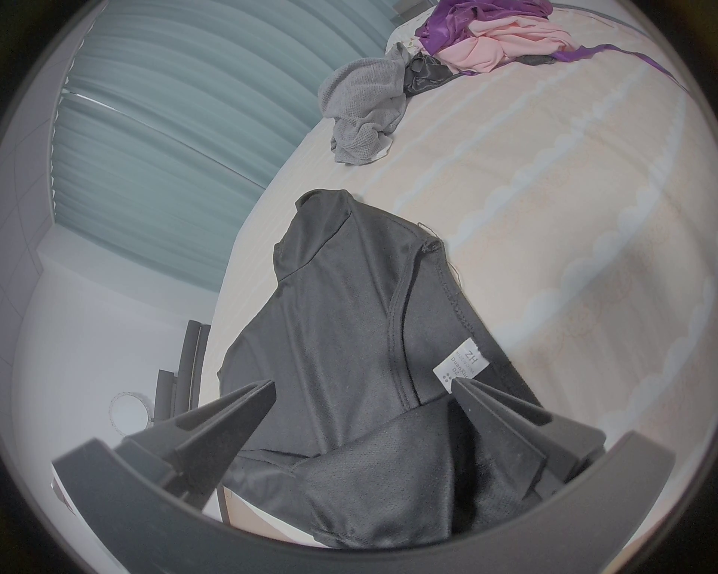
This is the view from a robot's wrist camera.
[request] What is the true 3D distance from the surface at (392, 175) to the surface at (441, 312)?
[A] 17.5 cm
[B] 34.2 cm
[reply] [A]
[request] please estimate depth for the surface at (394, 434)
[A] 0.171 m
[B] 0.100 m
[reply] [B]
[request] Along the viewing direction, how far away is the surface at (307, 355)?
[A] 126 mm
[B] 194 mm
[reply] [B]
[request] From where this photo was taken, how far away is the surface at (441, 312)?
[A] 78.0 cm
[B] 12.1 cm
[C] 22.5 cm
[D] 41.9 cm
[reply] [B]
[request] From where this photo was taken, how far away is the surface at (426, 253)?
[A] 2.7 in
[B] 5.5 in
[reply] [B]
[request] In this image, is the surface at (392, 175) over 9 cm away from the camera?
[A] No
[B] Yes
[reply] [B]
